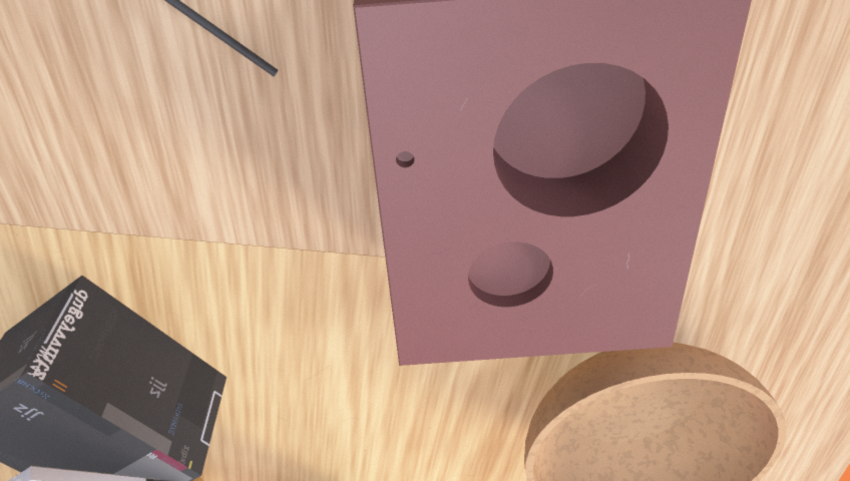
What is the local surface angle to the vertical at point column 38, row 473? Approximately 1°.
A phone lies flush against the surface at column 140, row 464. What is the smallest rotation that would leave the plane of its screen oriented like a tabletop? Approximately 0°.
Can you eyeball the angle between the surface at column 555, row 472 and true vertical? Approximately 26°.
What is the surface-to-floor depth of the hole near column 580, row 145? Approximately 0.9 inches.
